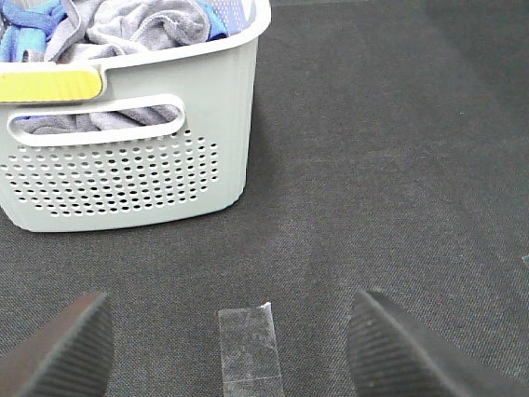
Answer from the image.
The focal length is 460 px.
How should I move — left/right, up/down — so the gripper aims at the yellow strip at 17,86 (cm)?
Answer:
12.9 cm to the left and 3.8 cm up
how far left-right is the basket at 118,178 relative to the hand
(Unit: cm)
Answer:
8.6 cm to the left
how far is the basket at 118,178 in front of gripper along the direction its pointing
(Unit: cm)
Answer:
About 25.8 cm
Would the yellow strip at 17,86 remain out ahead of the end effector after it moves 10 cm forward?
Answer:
Yes
